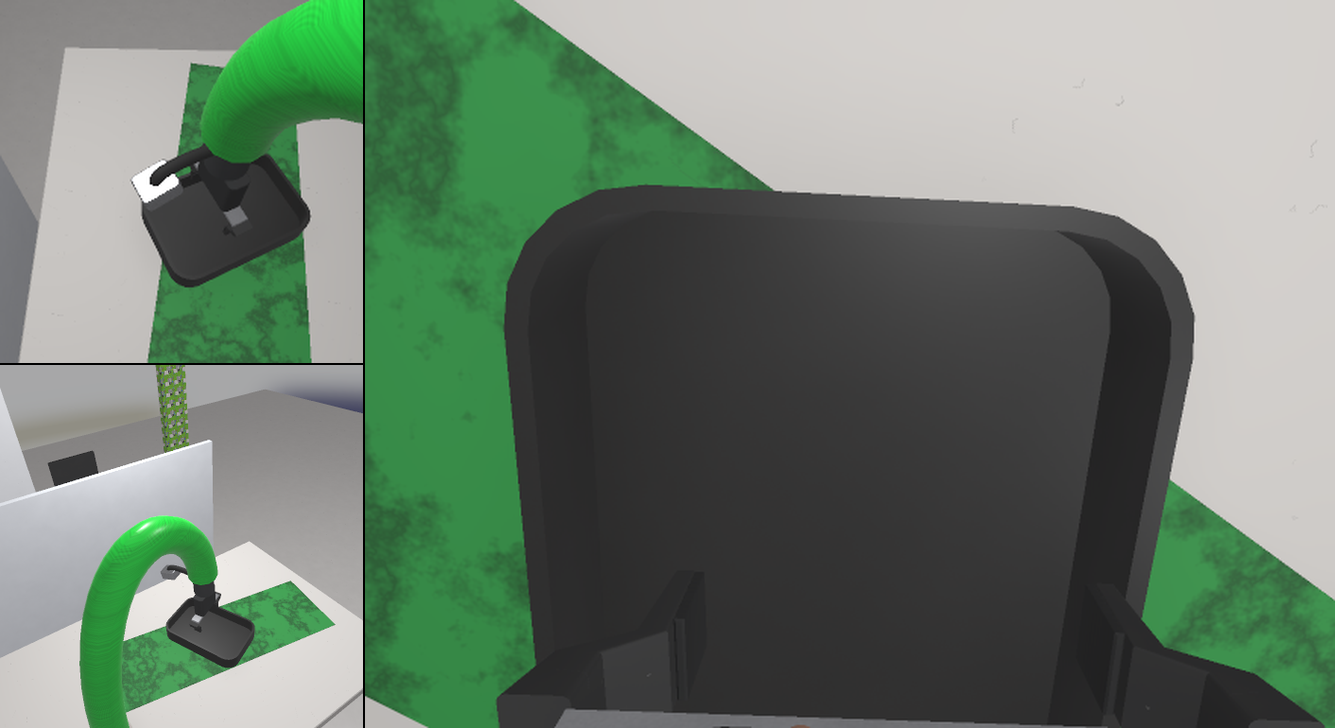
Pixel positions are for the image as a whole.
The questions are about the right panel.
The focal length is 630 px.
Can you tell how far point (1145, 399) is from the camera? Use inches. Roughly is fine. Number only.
6
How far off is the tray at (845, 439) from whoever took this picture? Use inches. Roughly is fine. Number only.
7
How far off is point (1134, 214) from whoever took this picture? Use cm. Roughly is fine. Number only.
17
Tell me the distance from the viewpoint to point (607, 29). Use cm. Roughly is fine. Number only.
15
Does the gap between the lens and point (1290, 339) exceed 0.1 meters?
Yes.
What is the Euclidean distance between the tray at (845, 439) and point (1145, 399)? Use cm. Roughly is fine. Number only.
8
